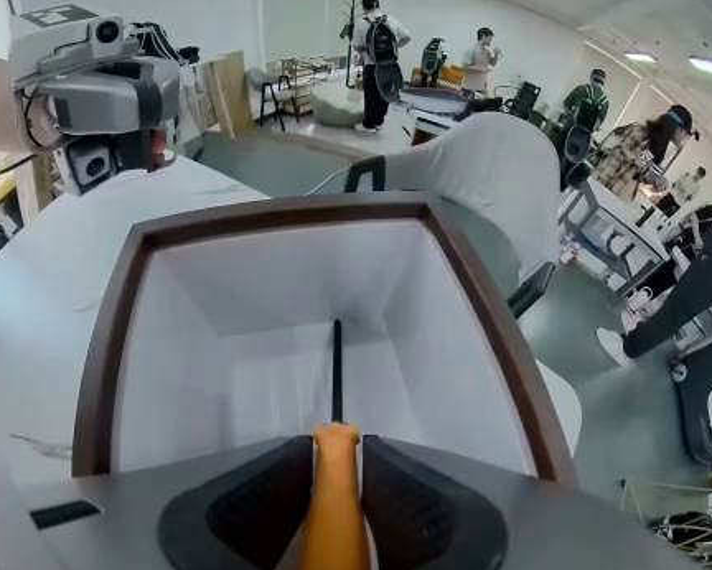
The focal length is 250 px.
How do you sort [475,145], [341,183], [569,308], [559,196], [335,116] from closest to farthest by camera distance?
[559,196]
[475,145]
[569,308]
[341,183]
[335,116]

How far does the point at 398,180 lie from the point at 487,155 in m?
0.246

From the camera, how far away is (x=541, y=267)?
44.6 centimetres

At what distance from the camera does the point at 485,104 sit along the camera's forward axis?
4.337 feet

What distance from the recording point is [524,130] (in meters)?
0.509

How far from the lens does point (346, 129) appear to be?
3.062 meters

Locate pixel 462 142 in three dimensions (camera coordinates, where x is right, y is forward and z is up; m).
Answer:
(0.282, 0.606, 0.382)

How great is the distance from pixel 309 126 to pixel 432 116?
2.205 metres

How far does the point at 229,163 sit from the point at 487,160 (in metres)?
1.911

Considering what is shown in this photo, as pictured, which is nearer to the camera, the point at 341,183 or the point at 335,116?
the point at 341,183

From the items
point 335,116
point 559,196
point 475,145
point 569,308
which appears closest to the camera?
point 559,196

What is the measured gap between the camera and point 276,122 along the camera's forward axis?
2995 millimetres

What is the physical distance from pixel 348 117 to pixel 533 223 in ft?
10.689

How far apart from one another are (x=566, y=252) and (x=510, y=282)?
2.114ft

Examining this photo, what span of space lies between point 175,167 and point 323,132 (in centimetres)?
318.5

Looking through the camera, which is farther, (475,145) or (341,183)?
(341,183)

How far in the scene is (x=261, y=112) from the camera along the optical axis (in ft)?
8.811

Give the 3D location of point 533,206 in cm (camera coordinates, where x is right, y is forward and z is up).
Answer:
(41.4, 52.0, 19.2)

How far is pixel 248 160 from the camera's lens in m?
1.835

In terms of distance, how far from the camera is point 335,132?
295.2cm

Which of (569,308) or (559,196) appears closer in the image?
(559,196)

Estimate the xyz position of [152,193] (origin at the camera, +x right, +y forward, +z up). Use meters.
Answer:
(-0.249, 0.250, 0.122)

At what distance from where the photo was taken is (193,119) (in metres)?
1.994
